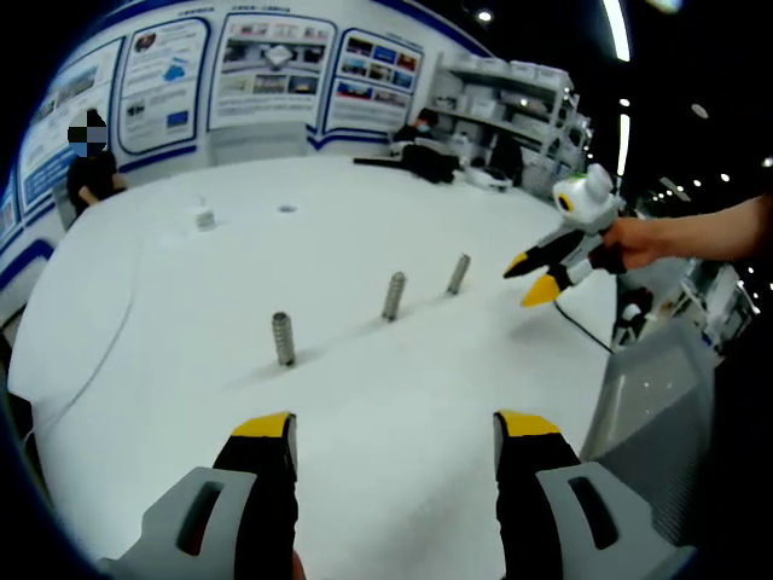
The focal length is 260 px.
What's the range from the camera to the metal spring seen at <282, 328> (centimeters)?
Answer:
17.9 centimeters or so.
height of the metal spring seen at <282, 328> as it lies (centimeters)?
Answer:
Its top is 5.7 centimeters up.
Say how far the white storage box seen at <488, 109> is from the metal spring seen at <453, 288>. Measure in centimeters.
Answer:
Roughly 265.4 centimeters.
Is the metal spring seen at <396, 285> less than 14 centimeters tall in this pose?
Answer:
Yes.
